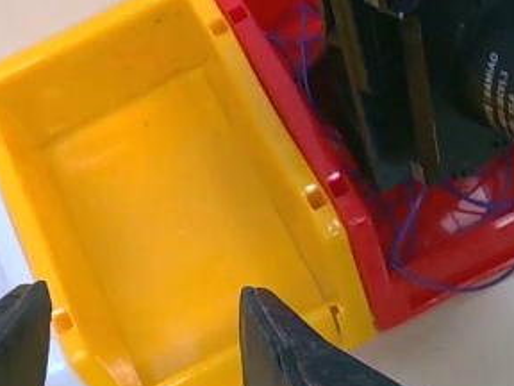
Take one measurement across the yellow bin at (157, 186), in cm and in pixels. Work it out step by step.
Actual span ≈ 11.7 cm
Opposite edges: (36, 272), (293, 146)
Span in pixels = √((293 - 36)² + (272 - 146)²) = 286 px
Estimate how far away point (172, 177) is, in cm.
37.0
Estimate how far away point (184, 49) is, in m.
0.354
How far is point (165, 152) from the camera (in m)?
0.374
